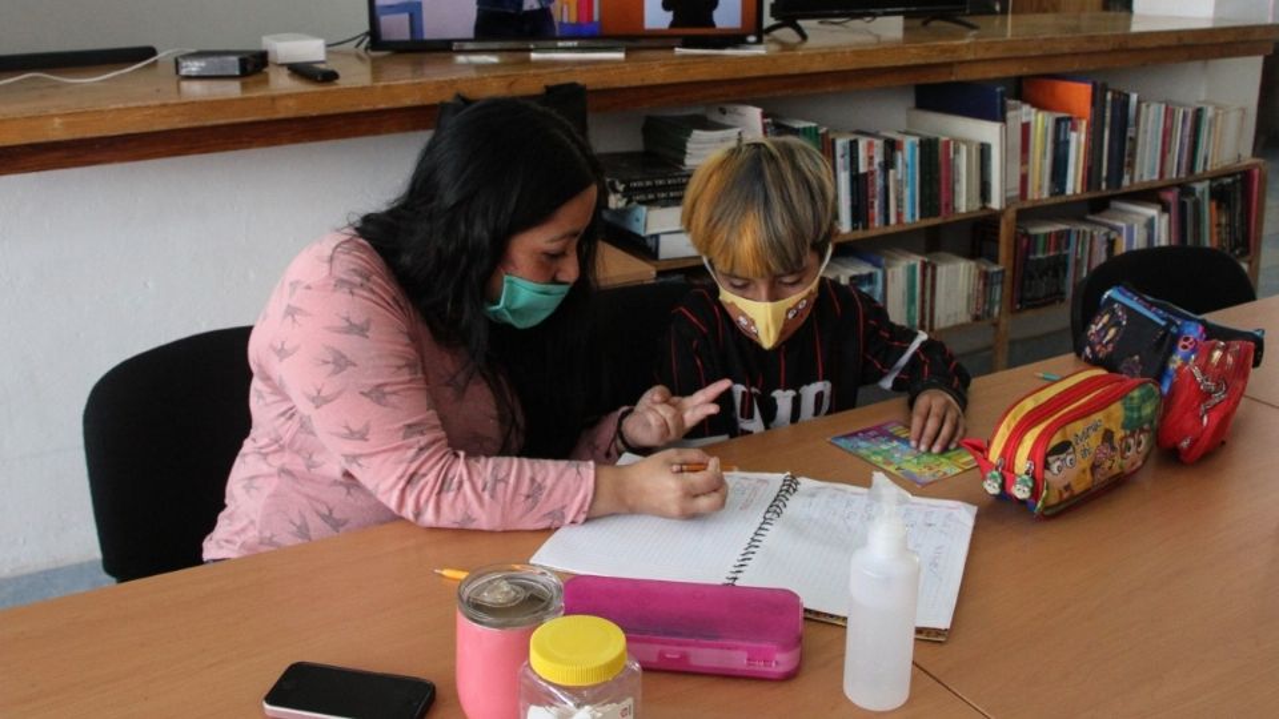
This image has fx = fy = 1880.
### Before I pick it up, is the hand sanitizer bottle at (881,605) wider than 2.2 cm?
Yep

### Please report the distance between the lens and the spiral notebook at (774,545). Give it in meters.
Around 1.68 m

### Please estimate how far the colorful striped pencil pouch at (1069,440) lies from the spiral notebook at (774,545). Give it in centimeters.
Around 30 cm

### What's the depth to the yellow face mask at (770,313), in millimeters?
Around 2047 mm

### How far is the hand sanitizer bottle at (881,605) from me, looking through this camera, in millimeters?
Around 1423 mm

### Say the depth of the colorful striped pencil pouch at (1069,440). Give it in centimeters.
Around 173 cm

